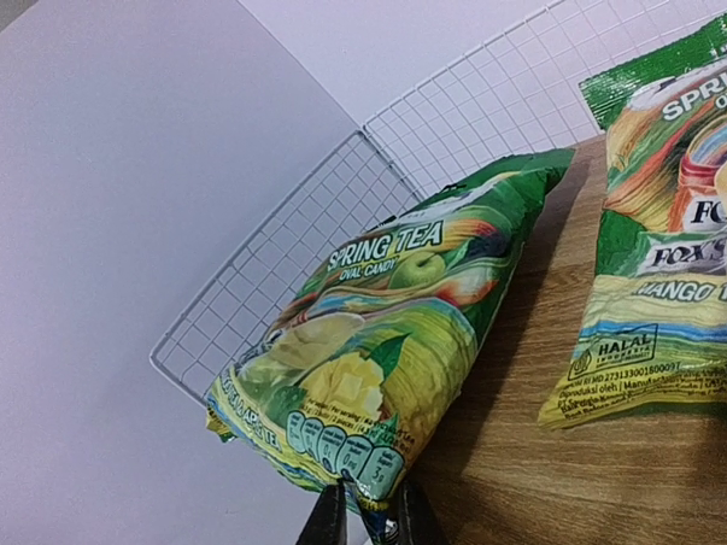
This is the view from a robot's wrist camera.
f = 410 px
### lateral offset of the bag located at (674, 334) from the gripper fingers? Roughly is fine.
Something like 2 inches right.

